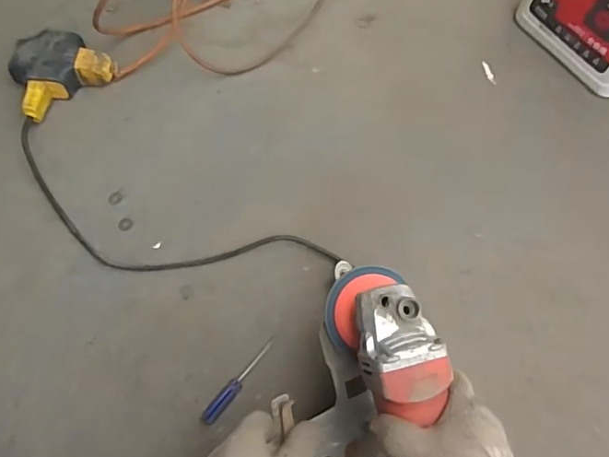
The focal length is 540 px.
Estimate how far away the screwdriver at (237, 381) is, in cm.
60.7
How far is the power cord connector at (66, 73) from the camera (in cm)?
74.9
